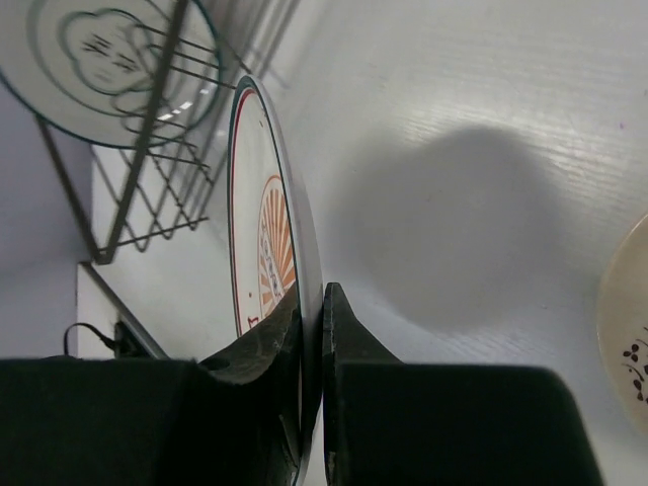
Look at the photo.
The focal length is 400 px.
The spot at <557, 43> is how far from the camera? Report lengths in centimeters.
18.9 cm
For the log: distance between the spot at <557, 43> and the spot at <415, 82>? Report lengths in centimeters.
7.8 cm
Range to the spot at <551, 209>? Report lengths in centimeters.
19.8 cm
Compute the depth of the spot at <342, 69> in camera coordinates. Report lengths in centimeters.
27.8 cm
For my depth test, please say which of the spot at <140, 250> and the spot at <547, 418> is the farther object.
the spot at <140, 250>
How much distance separates the camera from the spot at <467, 107>? Report lengths in centimeters.
22.2 cm
